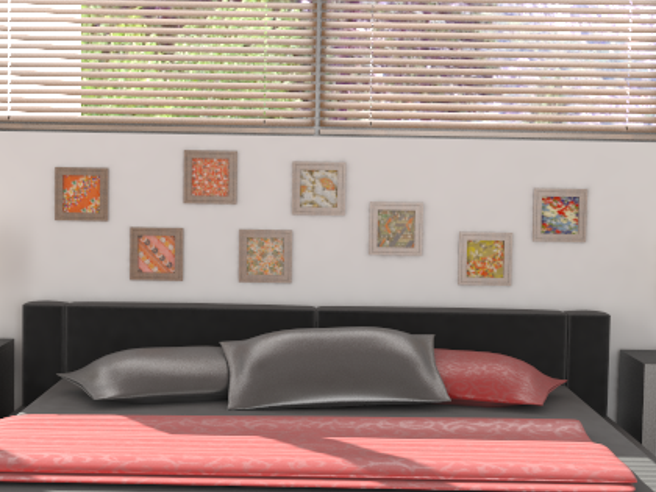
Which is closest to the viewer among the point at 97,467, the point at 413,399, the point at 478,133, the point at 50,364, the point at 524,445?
the point at 97,467

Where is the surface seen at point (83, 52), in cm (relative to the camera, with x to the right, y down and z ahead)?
(-97, -77, 552)

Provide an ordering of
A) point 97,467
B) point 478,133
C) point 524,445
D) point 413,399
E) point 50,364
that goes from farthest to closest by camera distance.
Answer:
point 478,133 > point 50,364 > point 413,399 > point 524,445 > point 97,467

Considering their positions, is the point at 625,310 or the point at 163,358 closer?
the point at 163,358

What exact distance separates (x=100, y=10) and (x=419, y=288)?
5.46 ft

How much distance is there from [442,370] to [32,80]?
2.08 meters

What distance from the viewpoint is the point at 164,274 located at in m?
5.22

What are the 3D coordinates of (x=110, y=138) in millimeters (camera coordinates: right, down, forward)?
(-818, -404, 5202)

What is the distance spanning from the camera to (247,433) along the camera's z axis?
3835 mm

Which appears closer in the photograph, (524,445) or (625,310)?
(524,445)

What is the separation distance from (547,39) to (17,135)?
208cm

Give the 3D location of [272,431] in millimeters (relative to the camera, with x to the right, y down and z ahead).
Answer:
(-155, 521, 3864)

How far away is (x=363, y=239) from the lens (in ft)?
17.2

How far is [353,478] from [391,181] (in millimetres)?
2071

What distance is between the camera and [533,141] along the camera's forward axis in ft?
17.1

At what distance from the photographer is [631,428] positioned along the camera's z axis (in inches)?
196

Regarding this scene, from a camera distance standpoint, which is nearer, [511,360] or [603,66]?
[511,360]

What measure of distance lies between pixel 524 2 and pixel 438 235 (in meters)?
1.00

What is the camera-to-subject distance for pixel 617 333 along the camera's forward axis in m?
5.25

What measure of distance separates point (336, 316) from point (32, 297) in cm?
117

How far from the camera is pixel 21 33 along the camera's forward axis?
18.1 ft

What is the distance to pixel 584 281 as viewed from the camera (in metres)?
5.24

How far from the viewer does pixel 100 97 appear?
5532 millimetres
